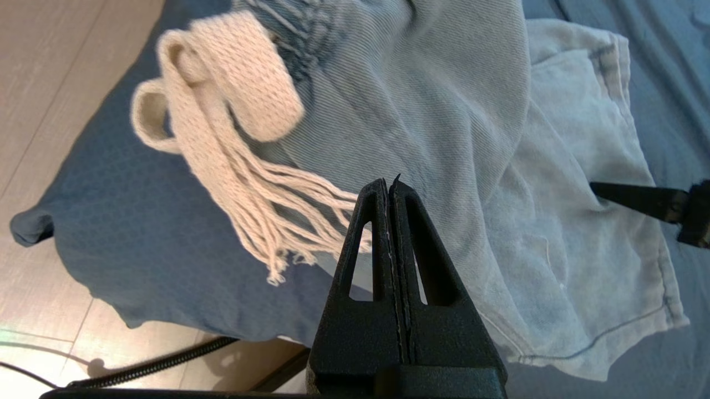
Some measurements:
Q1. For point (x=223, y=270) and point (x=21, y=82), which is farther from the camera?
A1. point (x=21, y=82)

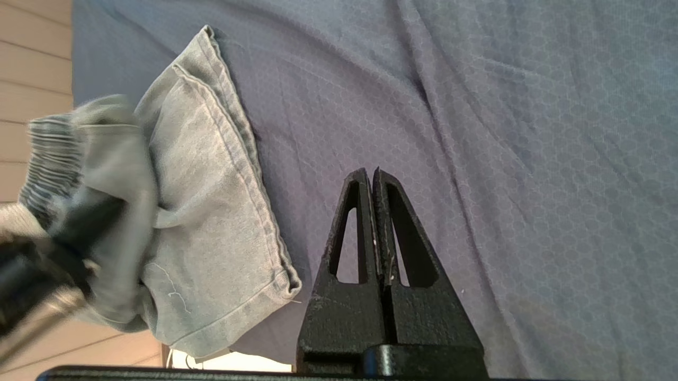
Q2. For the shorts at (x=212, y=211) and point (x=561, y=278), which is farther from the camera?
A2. the shorts at (x=212, y=211)

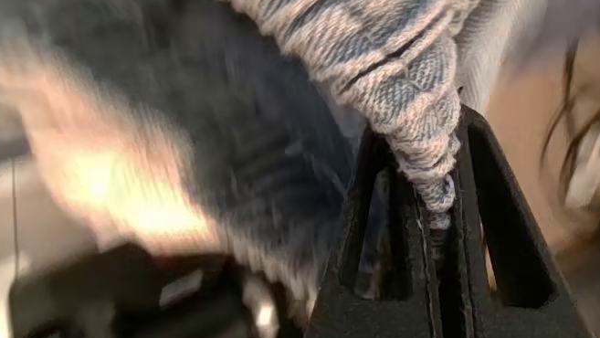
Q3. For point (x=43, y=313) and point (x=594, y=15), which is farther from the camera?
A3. point (x=43, y=313)

